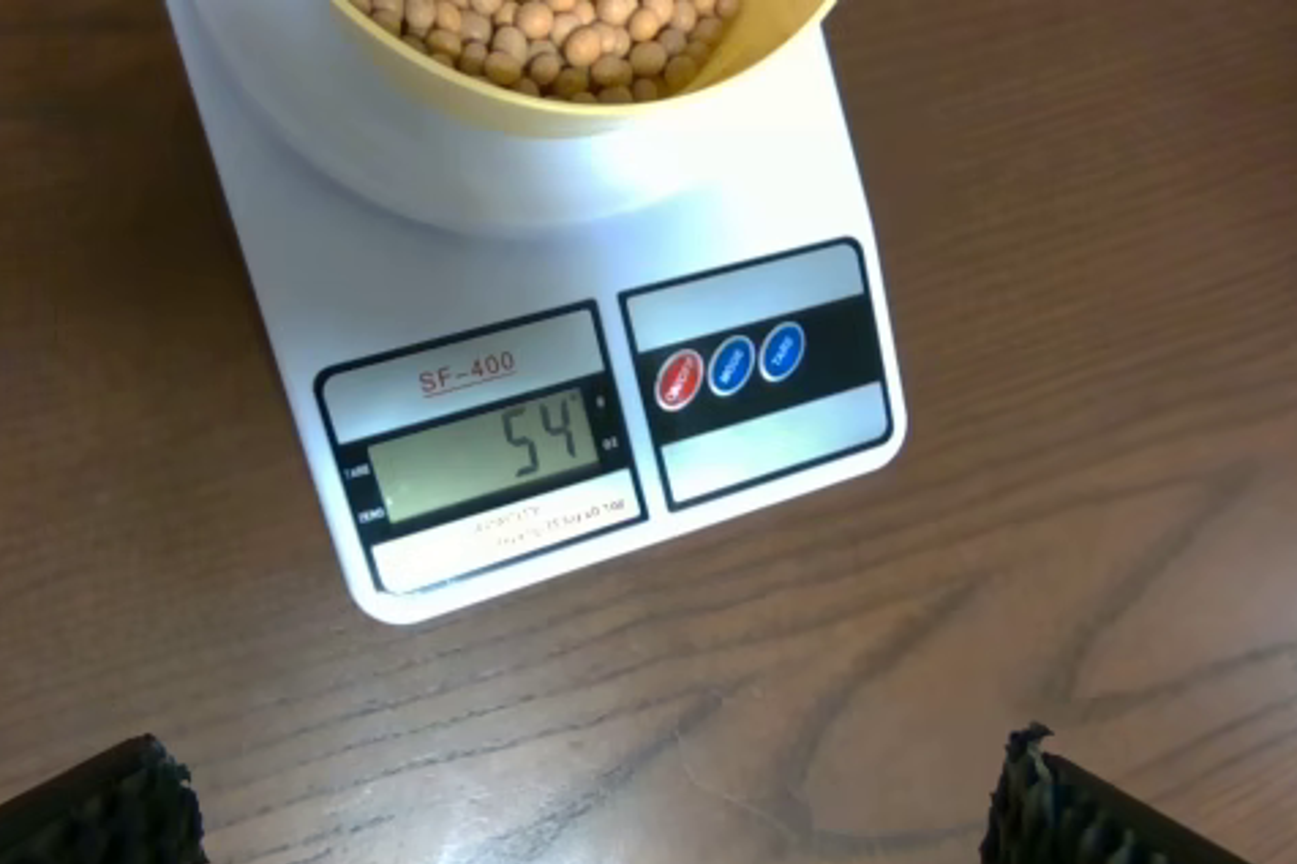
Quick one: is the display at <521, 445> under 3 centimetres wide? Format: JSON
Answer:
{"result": true}
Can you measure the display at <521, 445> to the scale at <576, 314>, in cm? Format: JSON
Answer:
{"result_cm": 3.3}
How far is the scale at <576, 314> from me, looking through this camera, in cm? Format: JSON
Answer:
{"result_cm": 20.9}
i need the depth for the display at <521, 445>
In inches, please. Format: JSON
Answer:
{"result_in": 8.3}
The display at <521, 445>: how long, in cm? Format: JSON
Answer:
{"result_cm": 5.0}
